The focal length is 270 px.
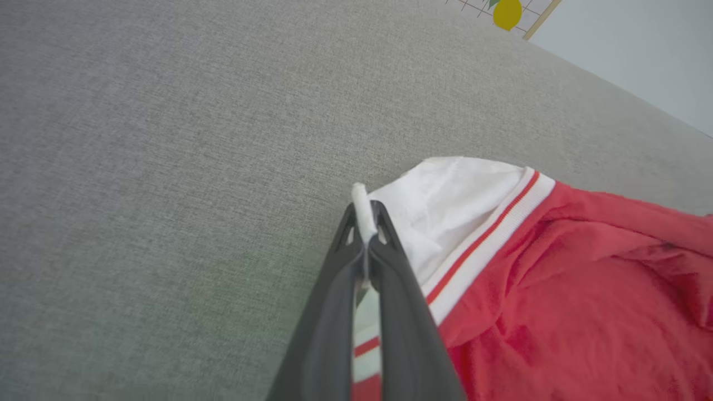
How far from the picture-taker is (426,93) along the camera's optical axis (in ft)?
0.685

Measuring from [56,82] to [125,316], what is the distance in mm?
141

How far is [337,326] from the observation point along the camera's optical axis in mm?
61

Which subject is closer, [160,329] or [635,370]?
[160,329]

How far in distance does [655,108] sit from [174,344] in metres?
0.550

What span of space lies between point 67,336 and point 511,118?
0.985 ft

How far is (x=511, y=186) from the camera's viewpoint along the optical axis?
15.0cm

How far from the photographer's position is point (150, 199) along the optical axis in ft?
0.432

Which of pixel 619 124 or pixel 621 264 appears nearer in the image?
pixel 621 264

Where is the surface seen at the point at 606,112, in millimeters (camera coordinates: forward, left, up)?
(280, -269, 83)

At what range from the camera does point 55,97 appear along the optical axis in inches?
5.56

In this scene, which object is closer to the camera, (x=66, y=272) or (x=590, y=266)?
(x=66, y=272)

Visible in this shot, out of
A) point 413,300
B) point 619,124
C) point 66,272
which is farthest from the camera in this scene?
point 619,124

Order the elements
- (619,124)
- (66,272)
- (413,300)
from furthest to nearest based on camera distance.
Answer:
1. (619,124)
2. (66,272)
3. (413,300)

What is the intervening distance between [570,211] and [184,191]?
212 millimetres

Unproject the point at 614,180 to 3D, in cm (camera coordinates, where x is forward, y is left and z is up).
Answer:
(22.4, -22.2, 0.8)

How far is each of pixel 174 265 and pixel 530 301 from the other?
0.618ft

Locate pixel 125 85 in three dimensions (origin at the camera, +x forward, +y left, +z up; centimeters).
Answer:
(15.3, 13.5, 6.1)

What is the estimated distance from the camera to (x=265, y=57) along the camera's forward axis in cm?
18.6

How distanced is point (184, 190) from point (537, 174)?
0.627ft

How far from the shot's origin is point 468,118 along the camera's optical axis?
0.681 ft

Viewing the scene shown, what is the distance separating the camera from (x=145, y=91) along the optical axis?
155 millimetres

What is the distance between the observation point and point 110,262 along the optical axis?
4.64 inches
